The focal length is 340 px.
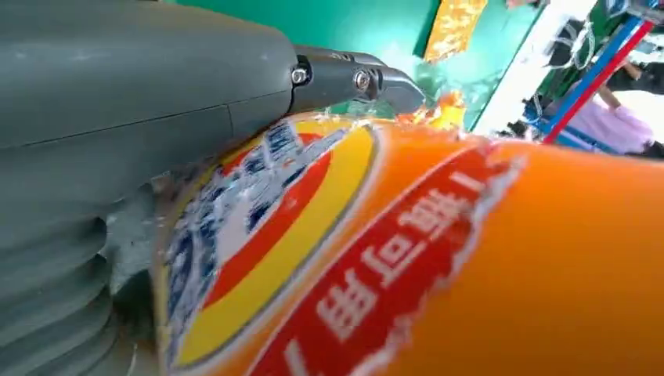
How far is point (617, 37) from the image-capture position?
1694 millimetres
